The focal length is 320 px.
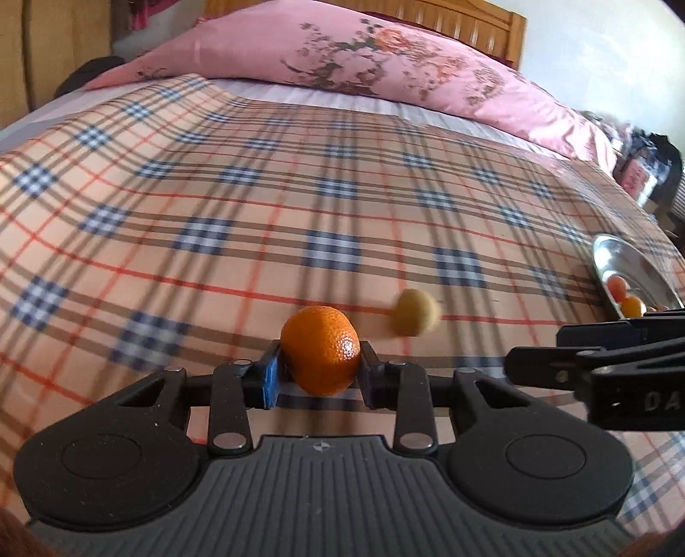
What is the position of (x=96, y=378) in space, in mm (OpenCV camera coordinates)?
(-125, 58, 134)

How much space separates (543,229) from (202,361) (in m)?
0.360

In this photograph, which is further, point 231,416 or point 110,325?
point 110,325

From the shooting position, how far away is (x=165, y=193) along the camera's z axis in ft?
0.875

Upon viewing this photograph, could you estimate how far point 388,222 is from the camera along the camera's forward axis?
0.874 ft

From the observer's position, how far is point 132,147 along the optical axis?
30.3cm

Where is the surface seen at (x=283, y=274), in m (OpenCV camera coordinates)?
(-0.028, 0.002, 0.212)

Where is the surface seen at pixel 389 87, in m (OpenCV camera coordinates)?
(0.150, -0.430, 0.646)

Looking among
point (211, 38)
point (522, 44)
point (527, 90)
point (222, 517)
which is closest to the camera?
point (222, 517)

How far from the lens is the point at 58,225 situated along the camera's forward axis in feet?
0.654

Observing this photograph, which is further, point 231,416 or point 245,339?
point 245,339

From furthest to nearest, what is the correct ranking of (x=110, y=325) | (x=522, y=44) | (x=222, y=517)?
(x=522, y=44) → (x=110, y=325) → (x=222, y=517)

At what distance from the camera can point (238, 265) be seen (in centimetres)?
21.2

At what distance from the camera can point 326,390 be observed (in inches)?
5.07

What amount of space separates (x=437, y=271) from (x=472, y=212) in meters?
0.112

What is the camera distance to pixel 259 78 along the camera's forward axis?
2.169 feet

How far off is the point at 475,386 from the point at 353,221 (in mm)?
198

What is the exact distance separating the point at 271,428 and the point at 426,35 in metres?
0.996

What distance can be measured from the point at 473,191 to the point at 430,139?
14.6cm

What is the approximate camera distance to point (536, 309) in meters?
0.209

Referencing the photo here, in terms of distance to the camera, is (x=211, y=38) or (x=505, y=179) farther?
(x=211, y=38)

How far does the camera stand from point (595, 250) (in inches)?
9.63

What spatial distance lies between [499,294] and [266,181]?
0.768 feet
